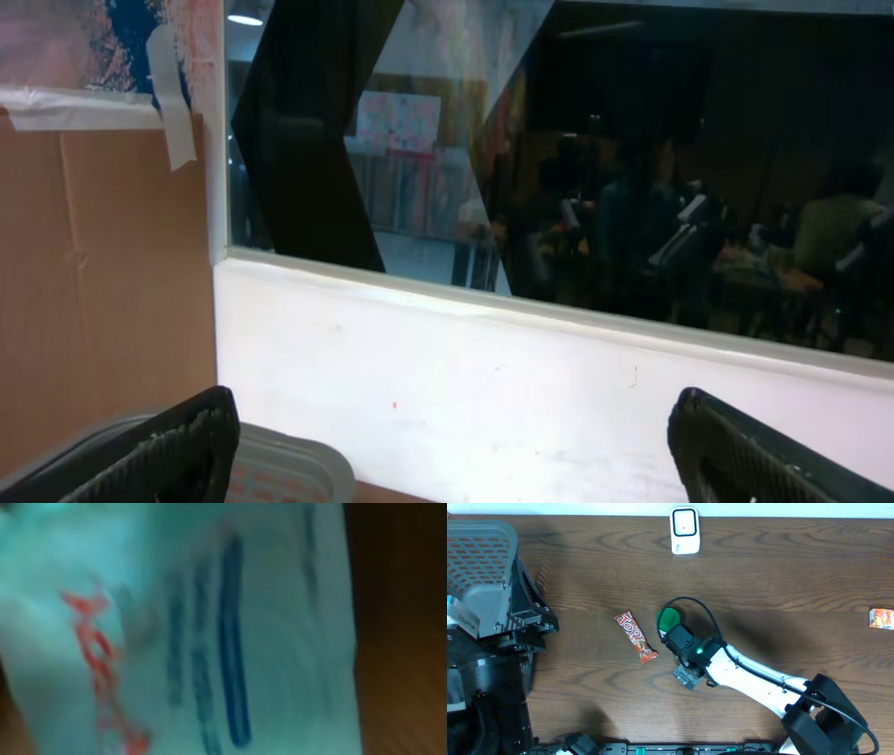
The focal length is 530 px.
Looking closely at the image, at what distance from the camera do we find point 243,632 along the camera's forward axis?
10.8cm

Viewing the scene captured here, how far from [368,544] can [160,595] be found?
0.06 metres

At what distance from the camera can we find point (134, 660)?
0.10 metres

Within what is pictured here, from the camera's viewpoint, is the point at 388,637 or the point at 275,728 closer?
the point at 275,728

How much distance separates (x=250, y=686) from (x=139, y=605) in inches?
1.19

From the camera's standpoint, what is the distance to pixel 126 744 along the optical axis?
0.10 metres

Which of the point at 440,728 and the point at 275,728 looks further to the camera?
the point at 440,728

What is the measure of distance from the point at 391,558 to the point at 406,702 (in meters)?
0.04

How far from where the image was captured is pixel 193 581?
0.10m

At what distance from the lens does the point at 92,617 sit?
0.313 ft

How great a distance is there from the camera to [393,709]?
159mm

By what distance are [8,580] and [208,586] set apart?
0.123 feet

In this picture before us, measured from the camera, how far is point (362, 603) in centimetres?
14.4

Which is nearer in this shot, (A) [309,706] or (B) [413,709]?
(A) [309,706]

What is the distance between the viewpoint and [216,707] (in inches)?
4.33

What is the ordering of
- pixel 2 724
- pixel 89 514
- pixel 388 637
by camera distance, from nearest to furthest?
pixel 89 514 < pixel 2 724 < pixel 388 637

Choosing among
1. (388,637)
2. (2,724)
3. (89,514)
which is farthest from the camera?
(388,637)

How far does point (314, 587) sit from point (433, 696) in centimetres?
7.0

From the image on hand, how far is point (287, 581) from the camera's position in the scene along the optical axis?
0.360ft

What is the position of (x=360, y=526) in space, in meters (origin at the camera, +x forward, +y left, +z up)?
(0.138, -0.032, 0.025)

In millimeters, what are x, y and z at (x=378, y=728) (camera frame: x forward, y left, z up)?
(159, -43, -28)

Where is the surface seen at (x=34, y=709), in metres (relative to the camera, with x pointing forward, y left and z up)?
(0.096, 0.036, -0.015)

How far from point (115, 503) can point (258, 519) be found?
0.091ft
